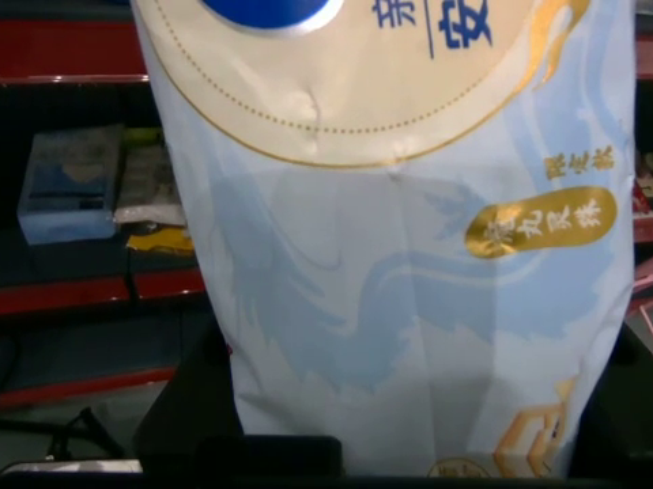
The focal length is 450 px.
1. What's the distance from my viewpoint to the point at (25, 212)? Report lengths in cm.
66.9
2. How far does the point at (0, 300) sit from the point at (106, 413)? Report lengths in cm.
48.1
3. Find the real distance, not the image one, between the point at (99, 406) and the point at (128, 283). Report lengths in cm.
52.0
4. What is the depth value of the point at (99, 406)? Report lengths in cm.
106.1
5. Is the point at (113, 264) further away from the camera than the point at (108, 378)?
No
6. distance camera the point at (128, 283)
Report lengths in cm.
70.4
